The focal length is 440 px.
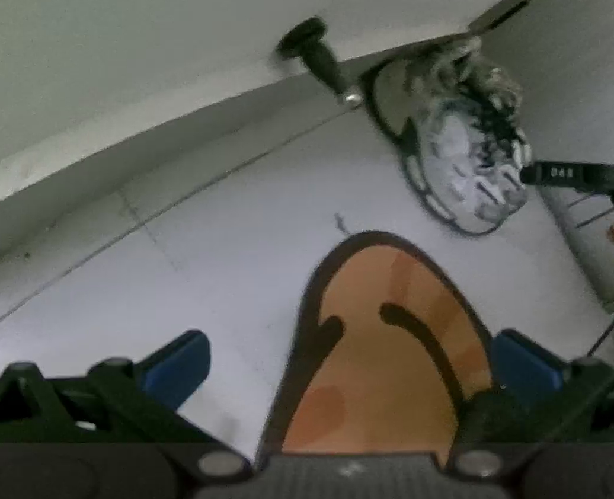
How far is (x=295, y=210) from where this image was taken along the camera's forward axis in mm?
410

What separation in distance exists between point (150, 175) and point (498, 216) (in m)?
0.425

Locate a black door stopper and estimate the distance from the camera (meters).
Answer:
[319, 61], 0.306 meters

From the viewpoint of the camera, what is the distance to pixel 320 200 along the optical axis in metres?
0.437

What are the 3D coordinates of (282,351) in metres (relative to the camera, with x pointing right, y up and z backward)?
(-0.020, -0.081, -0.343)

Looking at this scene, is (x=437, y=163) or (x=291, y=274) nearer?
(x=291, y=274)

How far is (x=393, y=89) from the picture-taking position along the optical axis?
53.2 cm

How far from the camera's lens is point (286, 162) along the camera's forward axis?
0.428 m

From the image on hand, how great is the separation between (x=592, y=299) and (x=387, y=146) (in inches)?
28.18

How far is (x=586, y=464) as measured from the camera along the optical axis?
0.168ft

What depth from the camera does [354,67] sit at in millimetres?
466

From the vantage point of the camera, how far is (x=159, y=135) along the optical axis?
0.267 m

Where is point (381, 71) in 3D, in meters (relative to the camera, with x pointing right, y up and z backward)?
(0.096, 0.237, -0.543)

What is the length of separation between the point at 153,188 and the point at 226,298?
0.102 meters

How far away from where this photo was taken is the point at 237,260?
351 millimetres

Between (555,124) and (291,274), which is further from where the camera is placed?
(555,124)

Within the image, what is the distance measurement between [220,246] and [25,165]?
0.181m

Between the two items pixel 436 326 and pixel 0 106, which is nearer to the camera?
pixel 0 106

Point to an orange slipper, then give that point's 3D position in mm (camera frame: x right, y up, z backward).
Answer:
(390,346), at (80, -94, -410)
